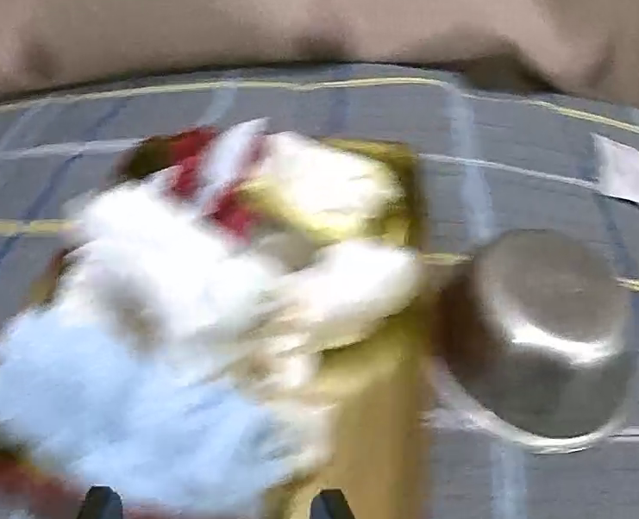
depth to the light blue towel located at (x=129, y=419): 17.1 centimeters.
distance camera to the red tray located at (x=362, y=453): 21.4 centimeters.
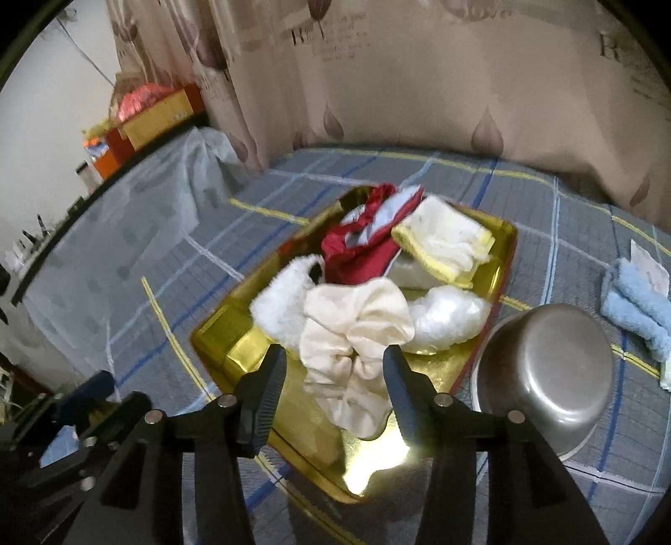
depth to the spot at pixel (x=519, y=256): 21.1 centimeters.
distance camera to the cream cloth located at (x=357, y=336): 14.7 centimeters.
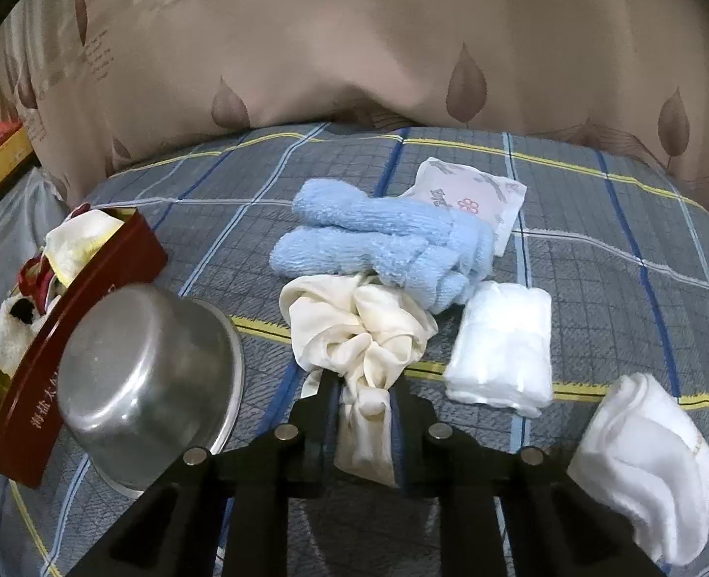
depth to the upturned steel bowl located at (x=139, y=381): 9.4 centimeters.
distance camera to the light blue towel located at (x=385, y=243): 12.2 centimeters.
